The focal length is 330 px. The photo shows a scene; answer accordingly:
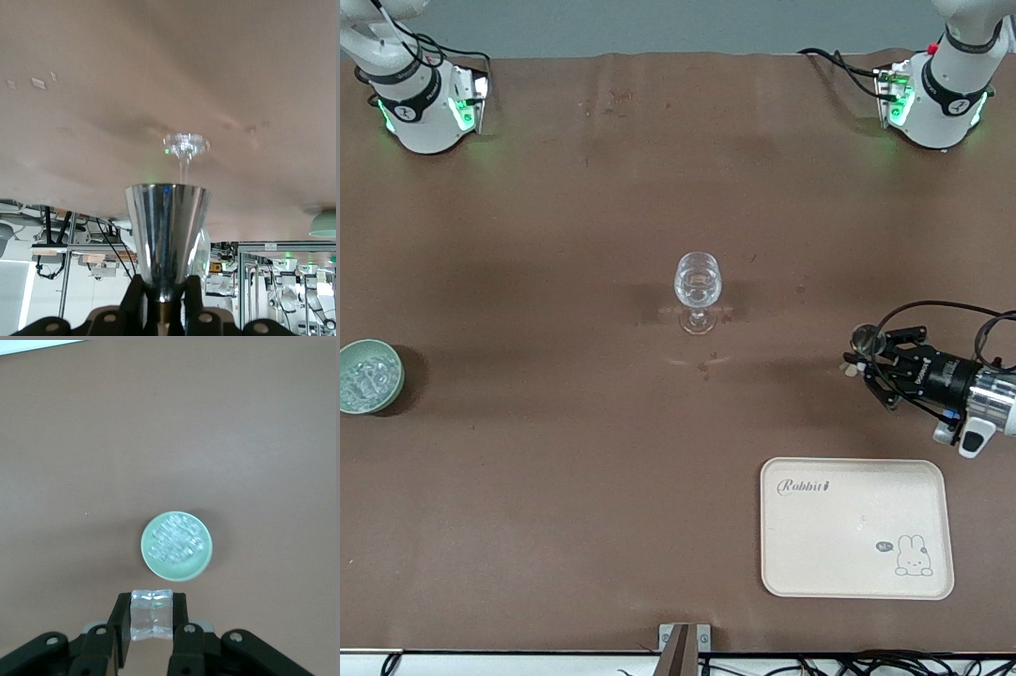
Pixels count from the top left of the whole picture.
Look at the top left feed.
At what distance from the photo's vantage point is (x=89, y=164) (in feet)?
1.847

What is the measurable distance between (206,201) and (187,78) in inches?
7.35

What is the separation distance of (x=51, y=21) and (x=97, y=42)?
0.035m

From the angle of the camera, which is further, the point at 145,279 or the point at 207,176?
the point at 207,176

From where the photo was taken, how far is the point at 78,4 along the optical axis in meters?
0.229

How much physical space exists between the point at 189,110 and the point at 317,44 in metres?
0.151

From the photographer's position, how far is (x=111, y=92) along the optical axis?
337 mm

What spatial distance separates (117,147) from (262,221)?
0.704 metres

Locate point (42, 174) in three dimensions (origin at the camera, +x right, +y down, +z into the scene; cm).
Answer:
(-24.1, 1.3, 63.6)

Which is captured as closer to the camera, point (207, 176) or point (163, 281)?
point (163, 281)

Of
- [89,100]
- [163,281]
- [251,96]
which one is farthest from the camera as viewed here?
[89,100]

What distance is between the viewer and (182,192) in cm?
13.4

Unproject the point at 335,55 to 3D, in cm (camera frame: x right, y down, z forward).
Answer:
(13.5, -9.1, 25.6)

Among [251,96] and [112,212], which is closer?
[251,96]

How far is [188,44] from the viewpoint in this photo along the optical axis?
10.19 inches

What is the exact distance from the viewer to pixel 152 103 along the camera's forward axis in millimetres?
351

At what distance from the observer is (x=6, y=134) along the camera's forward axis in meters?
0.459

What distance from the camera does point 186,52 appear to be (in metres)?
0.268

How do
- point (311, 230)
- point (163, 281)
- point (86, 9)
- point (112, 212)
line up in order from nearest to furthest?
point (163, 281) < point (86, 9) < point (311, 230) < point (112, 212)

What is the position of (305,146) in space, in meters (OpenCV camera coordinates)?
(0.188, -0.029, 0.434)

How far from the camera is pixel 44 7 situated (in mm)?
233

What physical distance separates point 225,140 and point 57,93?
21.5 centimetres

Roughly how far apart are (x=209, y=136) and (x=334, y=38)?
8.14 inches
